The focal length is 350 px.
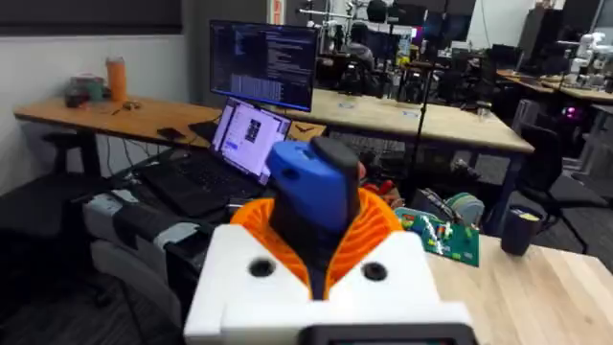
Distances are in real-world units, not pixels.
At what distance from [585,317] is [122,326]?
1.80m

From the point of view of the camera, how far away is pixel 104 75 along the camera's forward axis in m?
2.42

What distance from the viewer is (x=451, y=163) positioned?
2.56 m

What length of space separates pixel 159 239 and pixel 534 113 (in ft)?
14.84

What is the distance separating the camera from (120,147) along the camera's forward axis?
285.8 cm

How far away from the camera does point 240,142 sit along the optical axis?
1.11 meters

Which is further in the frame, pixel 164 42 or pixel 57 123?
pixel 164 42

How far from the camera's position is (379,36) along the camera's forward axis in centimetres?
452.6

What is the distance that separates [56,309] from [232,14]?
2.54 m

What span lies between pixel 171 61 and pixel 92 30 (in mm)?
811

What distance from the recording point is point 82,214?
1.659 ft

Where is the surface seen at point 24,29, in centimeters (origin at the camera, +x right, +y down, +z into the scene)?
(-154.1, -74.5, 188.3)

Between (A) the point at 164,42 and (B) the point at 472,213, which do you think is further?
(A) the point at 164,42

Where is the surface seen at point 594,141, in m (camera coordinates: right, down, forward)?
(2.717, -0.251, 3.350)

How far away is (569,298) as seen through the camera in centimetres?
71.3

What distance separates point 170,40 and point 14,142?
1515 mm

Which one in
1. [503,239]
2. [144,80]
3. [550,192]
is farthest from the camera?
[144,80]

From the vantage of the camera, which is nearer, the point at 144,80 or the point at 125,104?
the point at 125,104

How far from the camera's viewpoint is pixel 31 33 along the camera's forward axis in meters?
1.92

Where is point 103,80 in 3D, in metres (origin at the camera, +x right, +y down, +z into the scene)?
(-1.299, -0.544, 2.197)

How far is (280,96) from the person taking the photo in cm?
164.9

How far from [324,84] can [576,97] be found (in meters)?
2.56

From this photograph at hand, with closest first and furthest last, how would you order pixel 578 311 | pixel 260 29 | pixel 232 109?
pixel 578 311
pixel 232 109
pixel 260 29
